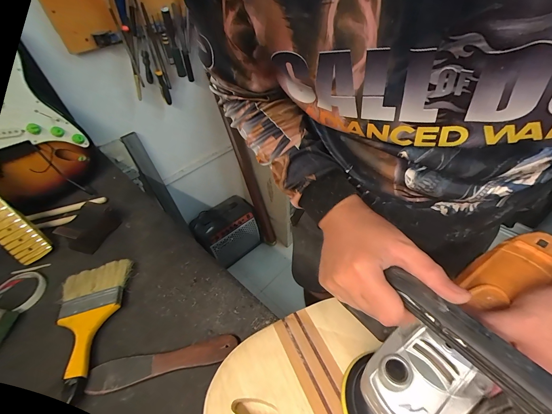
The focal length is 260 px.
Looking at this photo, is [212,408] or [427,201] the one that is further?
[212,408]

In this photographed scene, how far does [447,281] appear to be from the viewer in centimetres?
21.9

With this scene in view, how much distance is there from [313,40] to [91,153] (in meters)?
0.748

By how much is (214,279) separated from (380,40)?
1.465 ft

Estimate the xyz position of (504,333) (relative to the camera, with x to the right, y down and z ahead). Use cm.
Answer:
(21.1, 11.7, 23.7)

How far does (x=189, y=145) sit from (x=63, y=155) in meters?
0.509

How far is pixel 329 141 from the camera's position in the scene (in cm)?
32.8

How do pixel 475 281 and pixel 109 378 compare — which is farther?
pixel 109 378

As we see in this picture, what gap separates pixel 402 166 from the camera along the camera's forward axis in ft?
0.894

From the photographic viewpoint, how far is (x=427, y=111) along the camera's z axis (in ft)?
0.654

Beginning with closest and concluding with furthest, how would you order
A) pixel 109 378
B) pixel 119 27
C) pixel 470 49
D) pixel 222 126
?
pixel 470 49
pixel 109 378
pixel 119 27
pixel 222 126

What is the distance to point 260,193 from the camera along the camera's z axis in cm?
129.5

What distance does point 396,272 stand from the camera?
247mm

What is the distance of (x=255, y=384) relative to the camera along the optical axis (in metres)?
0.343

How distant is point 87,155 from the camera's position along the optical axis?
26.91 inches

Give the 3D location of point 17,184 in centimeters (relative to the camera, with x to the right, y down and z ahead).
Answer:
(-57.1, -5.0, 56.7)

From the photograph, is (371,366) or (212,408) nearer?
(371,366)

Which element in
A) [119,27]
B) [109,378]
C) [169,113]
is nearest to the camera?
[109,378]

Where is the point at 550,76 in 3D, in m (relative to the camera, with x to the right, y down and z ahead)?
(0.169, -0.080, 0.158)

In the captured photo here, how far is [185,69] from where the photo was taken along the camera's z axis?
2.931 feet

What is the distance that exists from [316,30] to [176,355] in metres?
0.452

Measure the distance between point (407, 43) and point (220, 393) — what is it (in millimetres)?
423

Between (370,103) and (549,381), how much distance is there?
0.754 ft
